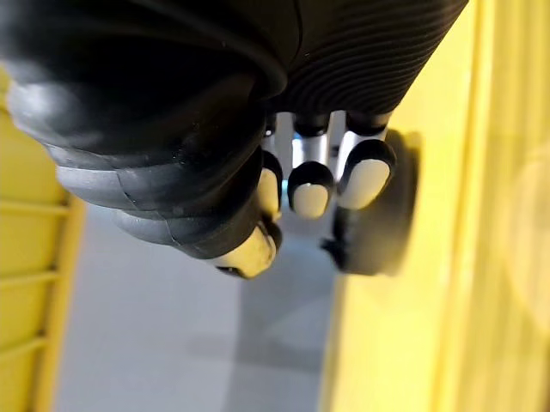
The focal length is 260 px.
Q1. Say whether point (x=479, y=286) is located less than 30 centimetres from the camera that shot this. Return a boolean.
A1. True

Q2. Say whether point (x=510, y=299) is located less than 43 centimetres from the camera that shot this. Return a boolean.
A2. True

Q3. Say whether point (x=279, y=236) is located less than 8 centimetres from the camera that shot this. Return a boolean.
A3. False

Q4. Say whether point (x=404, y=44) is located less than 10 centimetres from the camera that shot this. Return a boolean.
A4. True

